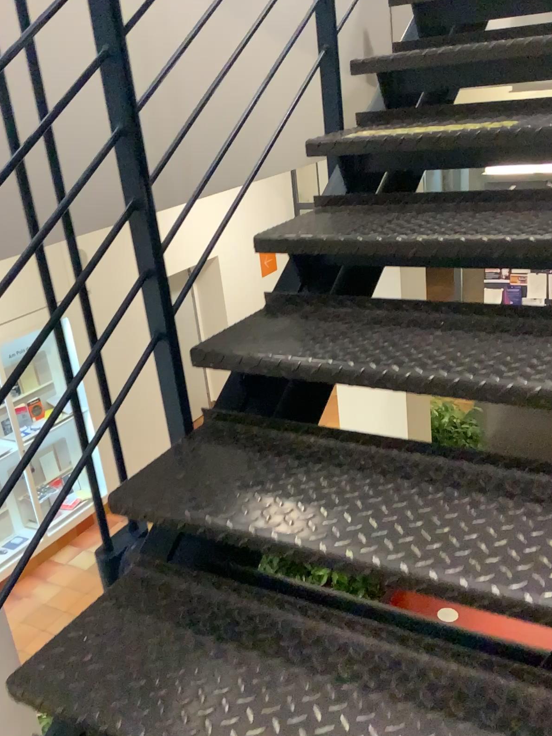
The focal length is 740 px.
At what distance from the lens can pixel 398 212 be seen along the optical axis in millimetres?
1675

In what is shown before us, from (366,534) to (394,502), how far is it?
10 centimetres

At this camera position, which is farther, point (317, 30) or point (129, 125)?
point (317, 30)

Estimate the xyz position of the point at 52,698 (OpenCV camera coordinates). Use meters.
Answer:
(-0.35, 0.51, 1.15)

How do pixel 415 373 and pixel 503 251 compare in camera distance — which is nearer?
pixel 415 373

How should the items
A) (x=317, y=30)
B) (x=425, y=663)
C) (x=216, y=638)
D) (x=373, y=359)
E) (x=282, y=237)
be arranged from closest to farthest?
(x=425, y=663)
(x=216, y=638)
(x=373, y=359)
(x=282, y=237)
(x=317, y=30)

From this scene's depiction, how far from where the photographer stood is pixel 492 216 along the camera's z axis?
1572 millimetres

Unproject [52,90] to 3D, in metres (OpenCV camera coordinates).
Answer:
(-0.71, -0.88, 2.37)

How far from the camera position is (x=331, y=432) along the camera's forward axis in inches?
58.1

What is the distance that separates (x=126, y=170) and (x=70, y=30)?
1.40m

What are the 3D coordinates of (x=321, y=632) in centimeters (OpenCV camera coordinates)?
(7, 42, 118)

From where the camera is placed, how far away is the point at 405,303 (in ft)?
5.34

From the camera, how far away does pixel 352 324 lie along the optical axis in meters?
1.54

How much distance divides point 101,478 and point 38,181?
1.19m

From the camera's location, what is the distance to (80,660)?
1.22 metres

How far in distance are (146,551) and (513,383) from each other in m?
0.77

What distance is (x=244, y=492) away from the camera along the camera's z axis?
1305 millimetres

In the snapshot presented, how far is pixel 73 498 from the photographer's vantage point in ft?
5.58

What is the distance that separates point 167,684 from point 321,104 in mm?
1611

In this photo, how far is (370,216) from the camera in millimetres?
1680

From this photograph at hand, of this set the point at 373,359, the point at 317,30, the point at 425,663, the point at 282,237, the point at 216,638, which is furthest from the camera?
the point at 317,30

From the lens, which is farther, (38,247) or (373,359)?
(373,359)

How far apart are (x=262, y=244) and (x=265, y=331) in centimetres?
22
